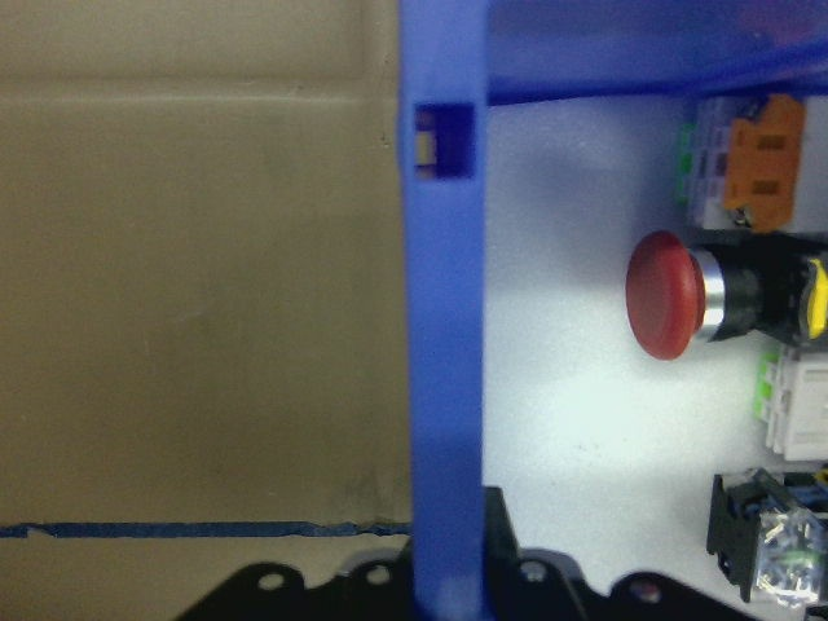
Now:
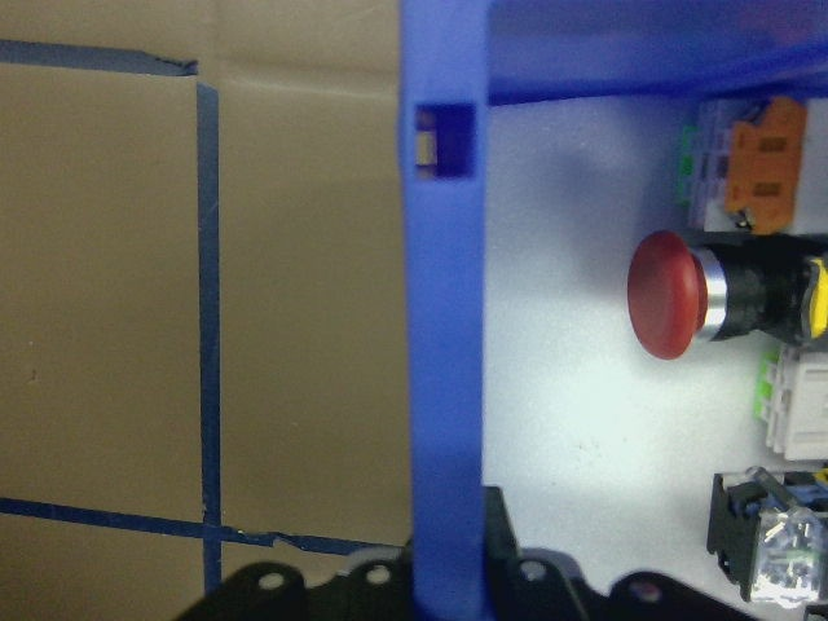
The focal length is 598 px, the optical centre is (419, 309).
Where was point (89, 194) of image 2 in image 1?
out of view
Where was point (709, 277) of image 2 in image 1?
moved
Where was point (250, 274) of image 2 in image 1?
out of view
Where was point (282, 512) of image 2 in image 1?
[35, 506]
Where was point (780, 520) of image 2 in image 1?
moved
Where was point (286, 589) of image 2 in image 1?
on the gripper
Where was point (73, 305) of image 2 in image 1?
out of view
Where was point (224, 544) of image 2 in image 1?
out of view
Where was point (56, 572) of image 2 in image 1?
out of view
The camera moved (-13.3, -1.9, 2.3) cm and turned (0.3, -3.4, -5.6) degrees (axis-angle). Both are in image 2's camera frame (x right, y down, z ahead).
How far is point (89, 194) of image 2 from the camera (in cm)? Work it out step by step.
Same point in image 1: out of view, so can't triangulate
Depth by eye ≈ 29.2 cm
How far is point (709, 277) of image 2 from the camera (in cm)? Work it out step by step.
Same point in image 1: it moved, so can't triangulate
Depth by eye ≈ 23.9 cm
